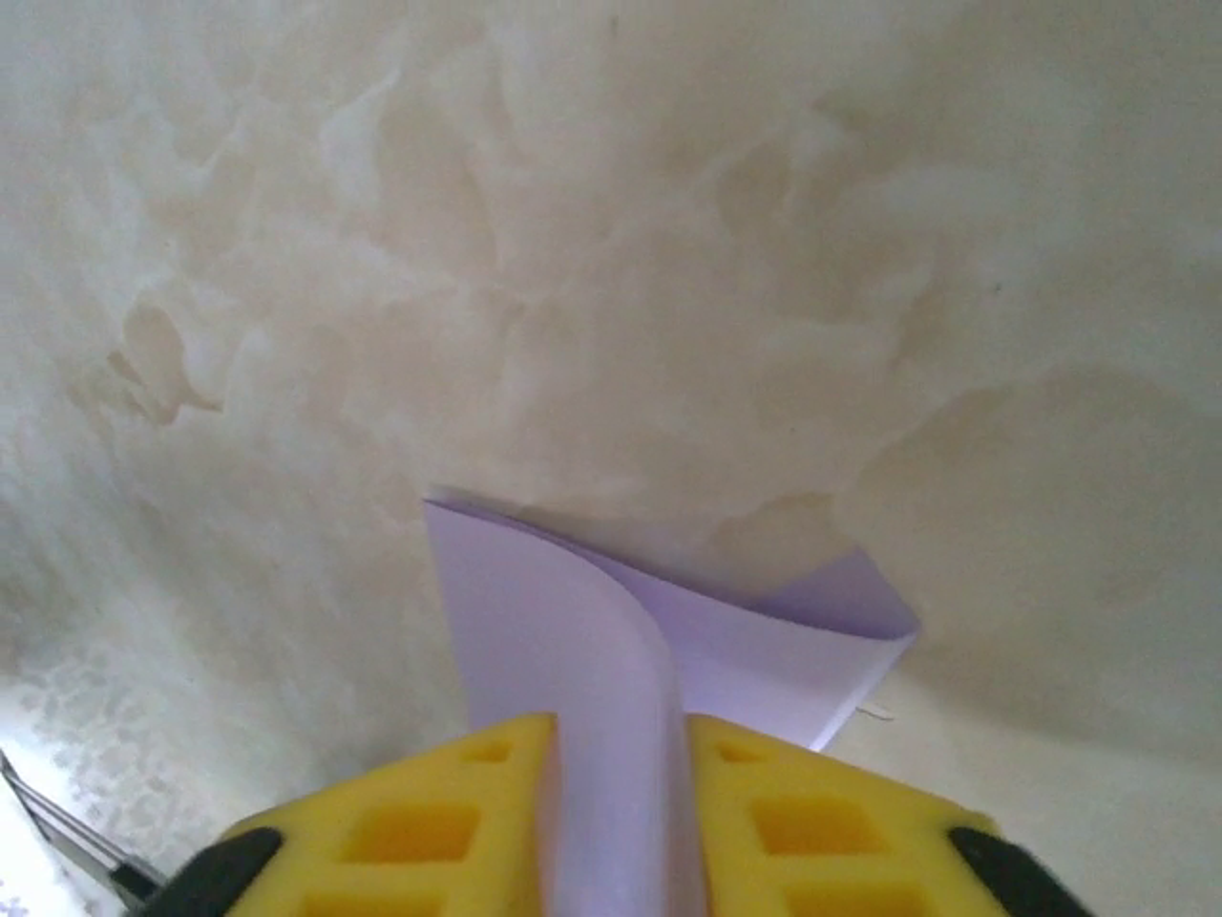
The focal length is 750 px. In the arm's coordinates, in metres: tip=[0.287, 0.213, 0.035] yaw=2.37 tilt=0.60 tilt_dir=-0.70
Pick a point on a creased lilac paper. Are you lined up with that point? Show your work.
Creased lilac paper: at (562, 629)
Going straight down, the gripper lands at: (703, 646)
Error right in the picture ≈ -0.026 m
Error up in the picture ≈ -0.008 m, ignoring height (the point only appears above the landing spot because of the viewpoint)
Picture right, in the arm's axes = (cos(yaw), sin(yaw)) = (cos(2.37), sin(2.37)) = (-0.717, 0.697)
Picture up, in the arm's axes = (-sin(yaw), cos(yaw)) = (-0.697, -0.717)
Move = error right × picture right + error up × picture up = -0.026 × (-0.717, 0.697) + (-0.008) × (-0.697, -0.717) = (0.024, -0.012) m
New position = tip + move = (0.287, 0.213) + (0.024, -0.012) = (0.311, 0.201) m
Distance to move = √(0.024² + (-0.012)²) = 0.027 m
Lined up (within 0.02 m)? 0.027 ≥ 0.02, so no
